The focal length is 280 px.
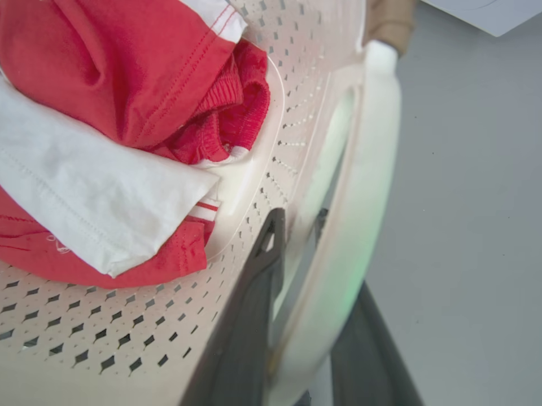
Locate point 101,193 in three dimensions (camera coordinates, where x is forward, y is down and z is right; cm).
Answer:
(16.9, -0.6, -9.9)

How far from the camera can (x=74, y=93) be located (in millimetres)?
170

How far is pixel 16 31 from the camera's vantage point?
15.8 centimetres

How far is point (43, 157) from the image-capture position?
166 mm

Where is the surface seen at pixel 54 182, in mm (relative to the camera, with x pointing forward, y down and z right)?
(168, -12, -125)

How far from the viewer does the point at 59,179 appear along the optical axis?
168 millimetres

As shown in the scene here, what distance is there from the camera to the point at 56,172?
167 mm

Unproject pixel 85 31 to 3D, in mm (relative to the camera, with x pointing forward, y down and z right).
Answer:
(165, -100, -108)

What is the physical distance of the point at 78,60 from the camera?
0.555ft

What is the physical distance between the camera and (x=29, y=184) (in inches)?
6.61

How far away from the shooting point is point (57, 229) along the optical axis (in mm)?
171

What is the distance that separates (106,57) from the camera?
0.166 metres
